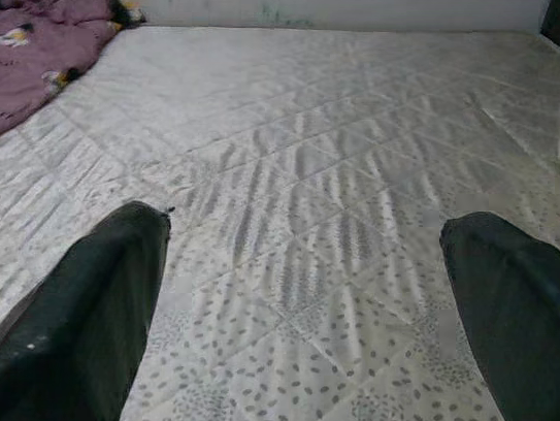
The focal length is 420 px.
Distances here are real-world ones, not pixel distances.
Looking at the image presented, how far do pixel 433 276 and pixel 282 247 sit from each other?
0.189 m

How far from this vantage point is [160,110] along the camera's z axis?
2.826ft

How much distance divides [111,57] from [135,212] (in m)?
1.199

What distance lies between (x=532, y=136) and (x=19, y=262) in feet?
2.845

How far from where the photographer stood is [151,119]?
83.3 centimetres

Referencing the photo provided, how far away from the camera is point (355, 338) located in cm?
43.7

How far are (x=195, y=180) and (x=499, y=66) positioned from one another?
86.3cm

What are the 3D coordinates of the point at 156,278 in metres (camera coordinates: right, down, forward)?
(-0.027, 0.015, 0.093)

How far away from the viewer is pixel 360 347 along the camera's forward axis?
0.429m

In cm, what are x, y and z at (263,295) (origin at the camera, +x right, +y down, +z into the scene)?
(-1.9, 9.7, 48.1)

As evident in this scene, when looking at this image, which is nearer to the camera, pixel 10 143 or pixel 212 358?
pixel 212 358

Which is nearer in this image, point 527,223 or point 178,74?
point 527,223

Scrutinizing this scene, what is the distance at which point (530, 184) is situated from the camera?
2.183 ft

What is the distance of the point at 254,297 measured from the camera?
47.8 cm

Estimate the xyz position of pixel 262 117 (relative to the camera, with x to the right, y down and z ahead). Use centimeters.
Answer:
(-3.5, -18.7, 83.7)

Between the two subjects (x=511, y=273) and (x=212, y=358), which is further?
(x=212, y=358)

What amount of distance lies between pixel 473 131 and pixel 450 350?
0.513m

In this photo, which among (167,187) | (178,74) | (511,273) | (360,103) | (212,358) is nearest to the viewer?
(511,273)

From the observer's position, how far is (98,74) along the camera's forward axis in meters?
1.026

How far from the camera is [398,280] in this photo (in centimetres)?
50.1

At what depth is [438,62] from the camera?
3.572ft

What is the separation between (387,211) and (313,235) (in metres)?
0.124

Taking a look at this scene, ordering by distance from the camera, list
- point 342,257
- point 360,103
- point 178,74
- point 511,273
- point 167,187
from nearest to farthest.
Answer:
point 511,273
point 342,257
point 167,187
point 360,103
point 178,74
